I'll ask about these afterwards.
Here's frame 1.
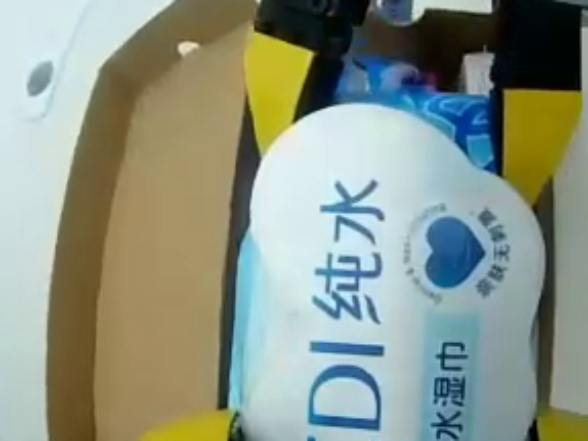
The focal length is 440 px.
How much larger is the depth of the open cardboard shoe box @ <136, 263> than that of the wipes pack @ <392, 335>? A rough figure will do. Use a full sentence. Relative to the wipes pack @ <392, 335>, the open cardboard shoe box @ <136, 263> is further back by 17 cm.
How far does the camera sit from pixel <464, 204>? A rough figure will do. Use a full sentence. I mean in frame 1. The distance between the lens and pixel <464, 204> is 10 cm.
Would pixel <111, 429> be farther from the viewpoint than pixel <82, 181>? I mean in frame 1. Nope
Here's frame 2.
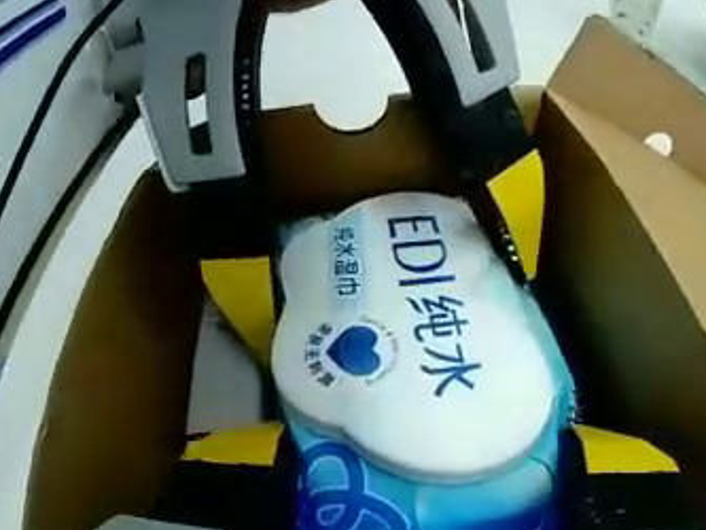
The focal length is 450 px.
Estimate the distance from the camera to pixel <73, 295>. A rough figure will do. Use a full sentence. From where the picture was taken, pixel <73, 295> is about 24 cm away.
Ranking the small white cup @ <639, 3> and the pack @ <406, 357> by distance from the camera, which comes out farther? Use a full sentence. Of the small white cup @ <639, 3> and the pack @ <406, 357>, the camera is farther from the small white cup.
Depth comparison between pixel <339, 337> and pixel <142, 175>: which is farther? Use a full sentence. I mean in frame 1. Between pixel <142, 175> and pixel <339, 337>, the one that lies farther from the camera is pixel <142, 175>.
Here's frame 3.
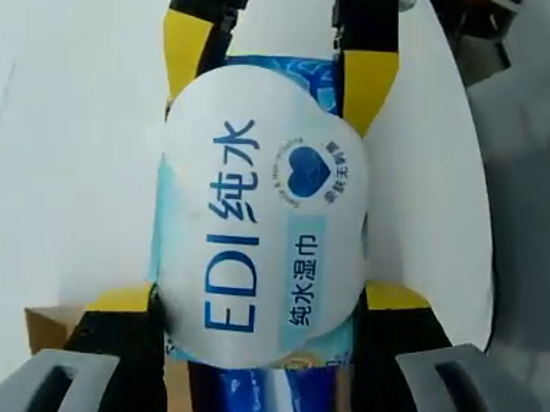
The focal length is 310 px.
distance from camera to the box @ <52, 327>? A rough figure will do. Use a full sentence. From the lens, the box @ <52, 327> is about 20 cm away.
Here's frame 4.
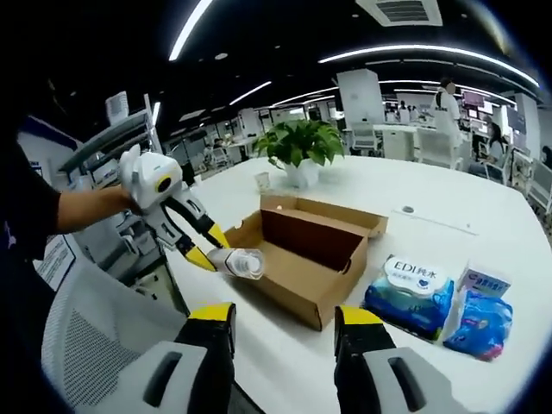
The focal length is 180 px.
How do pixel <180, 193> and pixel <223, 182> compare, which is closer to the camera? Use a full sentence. Between pixel <223, 182> and pixel <180, 193>, the nearer to the camera turns out to be pixel <180, 193>.
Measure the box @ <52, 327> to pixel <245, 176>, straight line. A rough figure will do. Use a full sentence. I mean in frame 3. The box @ <52, 327> and pixel <245, 176> are 24 cm apart.
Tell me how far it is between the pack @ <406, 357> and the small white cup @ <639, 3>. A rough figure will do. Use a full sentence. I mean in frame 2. The distance from the pack @ <406, 357> to the small white cup @ <639, 3> is 50 cm.
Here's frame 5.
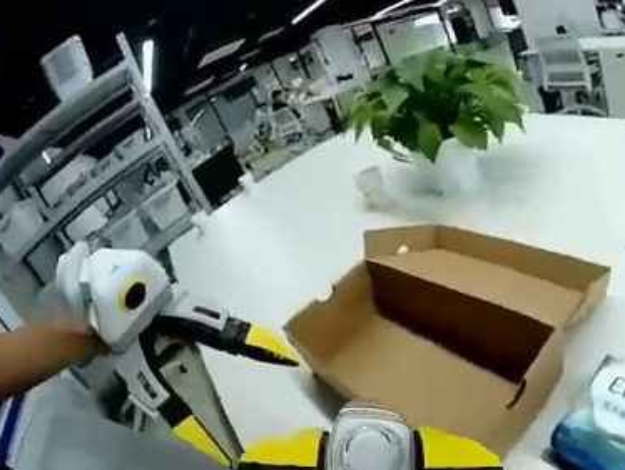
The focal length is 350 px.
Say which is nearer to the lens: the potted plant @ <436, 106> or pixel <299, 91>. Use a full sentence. Between the potted plant @ <436, 106> and pixel <299, 91>, the one that comes first in depth is the potted plant @ <436, 106>.
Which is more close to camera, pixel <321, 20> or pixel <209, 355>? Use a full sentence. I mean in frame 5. Of pixel <321, 20> and pixel <209, 355>, the shallower in depth is pixel <209, 355>.
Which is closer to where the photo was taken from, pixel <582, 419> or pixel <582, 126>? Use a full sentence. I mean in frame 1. Between pixel <582, 419> and pixel <582, 126>, the lens is nearest to pixel <582, 419>.
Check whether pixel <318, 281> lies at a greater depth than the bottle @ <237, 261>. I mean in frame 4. Yep
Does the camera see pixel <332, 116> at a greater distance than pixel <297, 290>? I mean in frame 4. Yep
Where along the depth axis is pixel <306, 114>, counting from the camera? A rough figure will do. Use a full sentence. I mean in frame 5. The scene depth at pixel <306, 114> is 610 cm.
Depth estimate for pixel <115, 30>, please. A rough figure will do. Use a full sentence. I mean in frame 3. The z-distance from the camera to pixel <115, 30> is 27 cm.
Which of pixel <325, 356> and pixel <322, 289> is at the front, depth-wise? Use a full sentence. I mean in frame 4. Measured from the camera, the closer of pixel <325, 356> and pixel <322, 289> is pixel <325, 356>.
